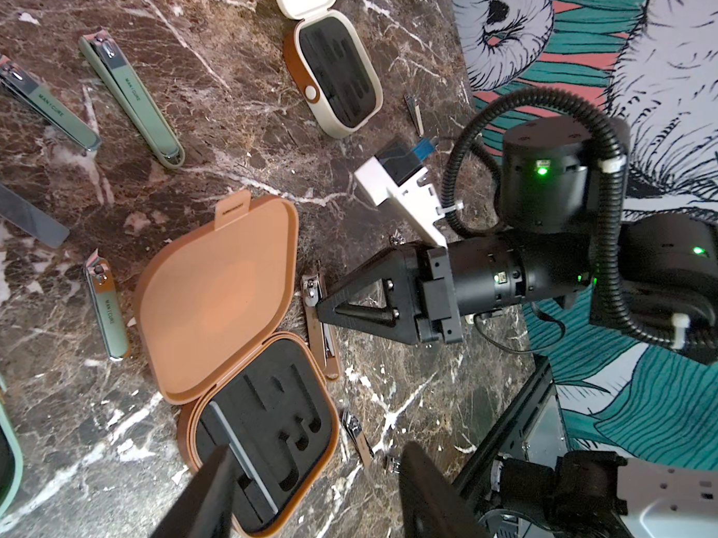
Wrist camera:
lateral delta fingertips to the open brown case at (218, 306)
Answer:
0.055 metres left.
how far is the open brown case at (218, 306) in front of gripper along the direction its pointing
Answer:
0.107 metres.
How far do I shift left or right to line up with the brown clipper at (321, 333)?
Answer:
0.006 metres right.
